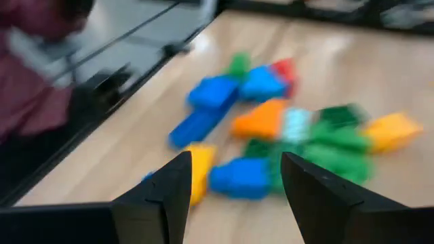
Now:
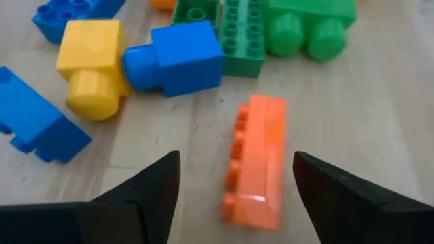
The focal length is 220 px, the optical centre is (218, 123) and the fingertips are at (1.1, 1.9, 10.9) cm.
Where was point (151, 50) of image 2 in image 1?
[227, 171]
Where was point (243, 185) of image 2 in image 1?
out of view
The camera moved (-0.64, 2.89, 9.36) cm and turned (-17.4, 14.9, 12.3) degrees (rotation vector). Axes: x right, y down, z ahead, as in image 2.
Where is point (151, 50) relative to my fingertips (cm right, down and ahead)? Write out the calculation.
Same point in image 1: (227, 171)
Lens distortion: small
Without the rotation = (227, 171) rotated by (17.4, -14.9, -12.3) degrees = (172, 107)
Disparity in y = 107 - 50 = 57 px
Pixels from centre = 107 - 123 = -16 px
Depth = (focal length * move down - pixels from centre * move ahead) / disparity = (220 * 2.89 - (-16) * 9.36) / 57 = (635.8 - (-149.76)) / 57 = 785.56 / 57 = 13.8 cm
Right of the camera = (x - centre x) * depth / focal length = (151 - 218) * 13.8 / 220 = -4.2 cm
Down from the camera = (y - centre y) * depth / focal length = (50 - 123) * 13.8 / 220 = -4.6 cm
Offset = (right, down, depth) - fingertips = (-4.2, -4.6, 13.8) - (1.1, 1.9, 10.9) = (-5.3, -6.5, 2.9) cm
Is that point where the fingertips would close? no
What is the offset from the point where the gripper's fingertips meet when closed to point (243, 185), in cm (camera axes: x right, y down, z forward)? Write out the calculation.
Same point in image 1: out of view, so can't triangulate
Depth ~ 10.2 cm
Right of the camera = (x - centre x) * depth / focal length = (243 - 218) * 10.2 / 220 = 1.2 cm
Down from the camera = (y - centre y) * depth / focal length = (185 - 123) * 10.2 / 220 = 2.9 cm
Offset = (right, down, depth) - fingertips = (1.2, 2.9, 10.2) - (1.1, 1.9, 10.9) = (0.1, 1.0, -0.7) cm
Is that point where the fingertips would close? yes
